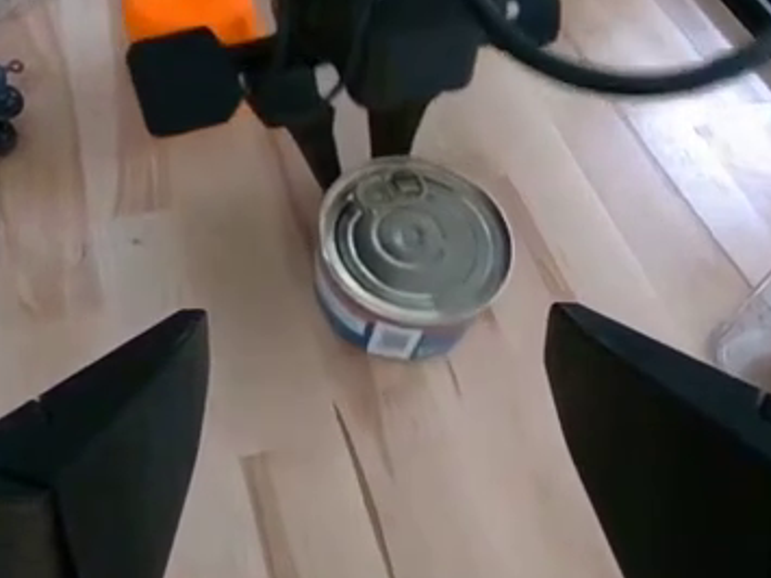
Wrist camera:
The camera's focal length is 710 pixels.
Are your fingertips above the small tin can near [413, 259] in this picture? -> No.
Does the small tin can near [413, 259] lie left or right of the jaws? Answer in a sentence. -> Relative to the end effector, the small tin can near [413, 259] falls on the right.
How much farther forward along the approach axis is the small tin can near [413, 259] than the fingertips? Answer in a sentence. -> Ignoring sideways offset, the small tin can near [413, 259] is ahead of the fingertips along the tool axis by 16.2 cm.
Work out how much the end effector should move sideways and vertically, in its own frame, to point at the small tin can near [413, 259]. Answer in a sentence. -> To line the gripper up with the small tin can near [413, 259] in its own frame, it should move 2.4 cm to the right and 5.7 cm down.
